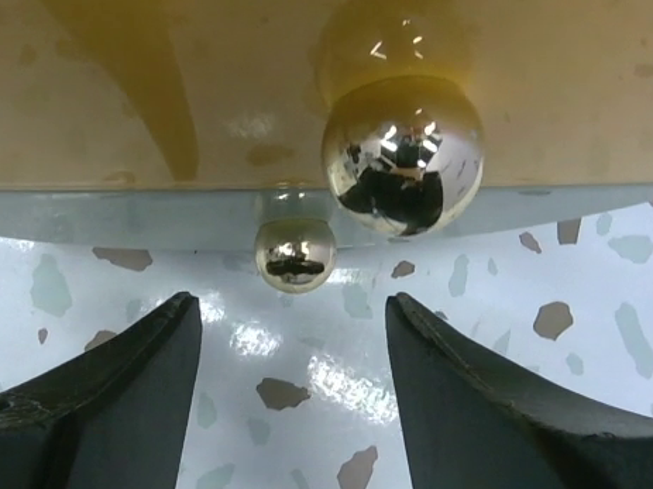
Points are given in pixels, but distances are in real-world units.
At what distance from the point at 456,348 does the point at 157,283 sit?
0.13 meters

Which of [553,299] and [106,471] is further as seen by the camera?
[553,299]

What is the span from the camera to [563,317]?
23.4 centimetres

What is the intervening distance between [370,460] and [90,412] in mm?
151

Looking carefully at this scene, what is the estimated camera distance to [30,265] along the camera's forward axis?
0.625 ft

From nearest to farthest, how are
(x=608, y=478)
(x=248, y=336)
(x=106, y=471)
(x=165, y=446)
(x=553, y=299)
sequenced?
(x=608, y=478), (x=106, y=471), (x=165, y=446), (x=248, y=336), (x=553, y=299)

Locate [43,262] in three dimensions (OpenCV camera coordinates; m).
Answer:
(-0.101, 0.007, 0.192)

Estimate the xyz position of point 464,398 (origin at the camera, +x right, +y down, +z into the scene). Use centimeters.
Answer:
(2.1, 2.3, 8.6)

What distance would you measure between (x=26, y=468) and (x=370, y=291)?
0.556ft

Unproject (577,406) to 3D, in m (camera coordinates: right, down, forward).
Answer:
(0.034, 0.022, 0.078)

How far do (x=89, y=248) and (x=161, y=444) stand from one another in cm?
10.8

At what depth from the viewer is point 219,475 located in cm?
19.2

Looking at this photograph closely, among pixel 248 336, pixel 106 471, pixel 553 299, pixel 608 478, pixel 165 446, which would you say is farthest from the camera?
pixel 553 299

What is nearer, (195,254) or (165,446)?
(165,446)

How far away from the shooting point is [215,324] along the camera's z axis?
20.2 centimetres

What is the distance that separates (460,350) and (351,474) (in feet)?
0.39

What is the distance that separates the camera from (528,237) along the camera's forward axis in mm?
238

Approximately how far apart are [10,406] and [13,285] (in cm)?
13.3

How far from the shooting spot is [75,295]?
0.631 ft

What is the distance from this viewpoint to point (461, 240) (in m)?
0.23

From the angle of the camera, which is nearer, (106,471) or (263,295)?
(106,471)

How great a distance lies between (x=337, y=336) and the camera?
0.694 ft

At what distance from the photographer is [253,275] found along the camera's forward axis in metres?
0.21
